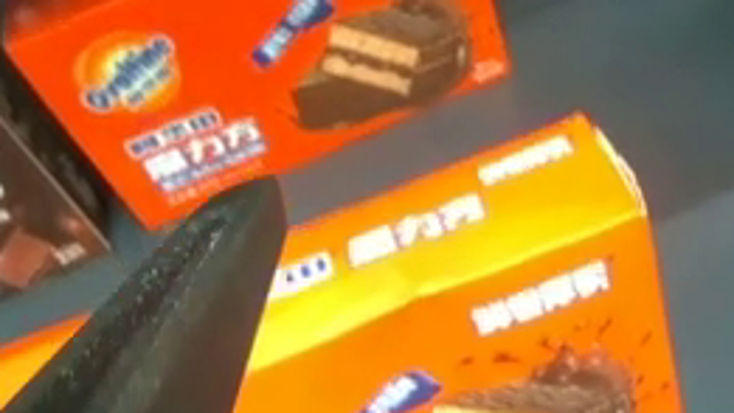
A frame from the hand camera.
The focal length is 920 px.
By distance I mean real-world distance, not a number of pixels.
[request] how far away is the spot at pixel <620, 285> from the spot at pixel <68, 226>
Round it.
[reply] 26 cm
[request] Estimate depth: the spot at pixel <620, 285>. Round it.
[reply] 22 cm
[request] The spot at pixel <704, 228> or the spot at pixel <651, 276>: which one is nearer the camera?
[reply] the spot at pixel <651, 276>
[request] Now determine: the spot at pixel <113, 335> or the spot at pixel <68, 226>, which is farther from the camera?
[reply] the spot at pixel <68, 226>
[request] Could you estimate how far the spot at pixel <673, 198> is from the camera? Round it.
[reply] 34 cm
[request] Find the distance between the spot at pixel <704, 228> and the spot at pixel <651, 276>. Round it.
[reply] 12 cm
